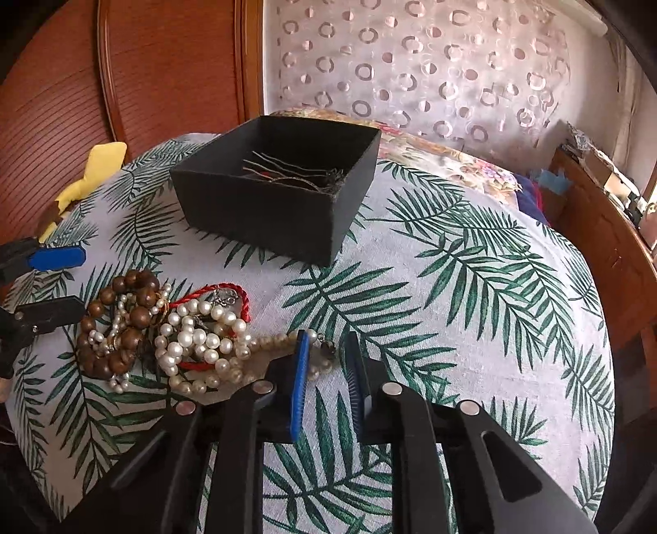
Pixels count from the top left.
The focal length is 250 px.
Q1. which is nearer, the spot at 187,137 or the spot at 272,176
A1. spot at 272,176

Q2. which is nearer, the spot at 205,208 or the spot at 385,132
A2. spot at 205,208

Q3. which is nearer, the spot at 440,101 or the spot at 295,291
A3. spot at 295,291

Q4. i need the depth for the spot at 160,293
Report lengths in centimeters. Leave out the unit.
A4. 13.1

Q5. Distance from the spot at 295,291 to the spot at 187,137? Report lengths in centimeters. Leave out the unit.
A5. 38.3

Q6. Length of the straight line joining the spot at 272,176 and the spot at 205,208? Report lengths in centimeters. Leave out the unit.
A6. 8.3

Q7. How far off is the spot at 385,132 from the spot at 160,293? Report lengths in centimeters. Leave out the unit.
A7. 129.4

